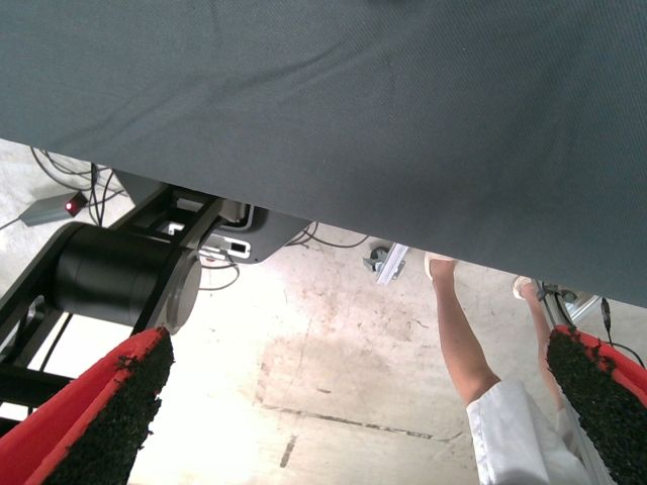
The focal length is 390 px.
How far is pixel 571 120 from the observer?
17.4 centimetres

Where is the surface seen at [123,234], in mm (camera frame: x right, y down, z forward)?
(-277, -20, 529)

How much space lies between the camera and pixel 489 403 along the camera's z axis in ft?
2.896

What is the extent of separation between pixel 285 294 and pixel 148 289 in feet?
4.176

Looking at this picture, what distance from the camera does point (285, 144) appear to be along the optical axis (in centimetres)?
19.8

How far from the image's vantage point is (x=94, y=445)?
6.5 centimetres

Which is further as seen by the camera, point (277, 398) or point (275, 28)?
point (277, 398)

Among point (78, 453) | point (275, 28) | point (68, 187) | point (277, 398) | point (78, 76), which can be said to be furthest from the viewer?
point (277, 398)

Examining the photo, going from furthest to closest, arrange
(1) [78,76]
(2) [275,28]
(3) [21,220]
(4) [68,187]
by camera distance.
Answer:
(3) [21,220], (4) [68,187], (1) [78,76], (2) [275,28]

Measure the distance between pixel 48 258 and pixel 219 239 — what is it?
1.861 ft

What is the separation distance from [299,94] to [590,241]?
0.179 metres

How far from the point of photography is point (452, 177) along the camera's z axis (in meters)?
0.200

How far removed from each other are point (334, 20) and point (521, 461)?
2.986 ft

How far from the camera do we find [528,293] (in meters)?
1.447

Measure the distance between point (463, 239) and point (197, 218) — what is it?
53.7cm

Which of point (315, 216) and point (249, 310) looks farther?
point (249, 310)

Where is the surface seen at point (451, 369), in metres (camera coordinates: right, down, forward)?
(0.336, 0.324, 1.050)

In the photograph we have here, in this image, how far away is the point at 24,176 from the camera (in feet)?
4.721

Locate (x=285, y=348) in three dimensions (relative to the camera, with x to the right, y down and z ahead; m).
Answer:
(-0.215, 0.515, 2.038)

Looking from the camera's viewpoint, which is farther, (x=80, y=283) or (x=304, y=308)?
(x=304, y=308)

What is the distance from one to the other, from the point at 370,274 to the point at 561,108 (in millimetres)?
1446

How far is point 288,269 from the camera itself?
1637 mm

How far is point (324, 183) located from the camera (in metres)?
0.211
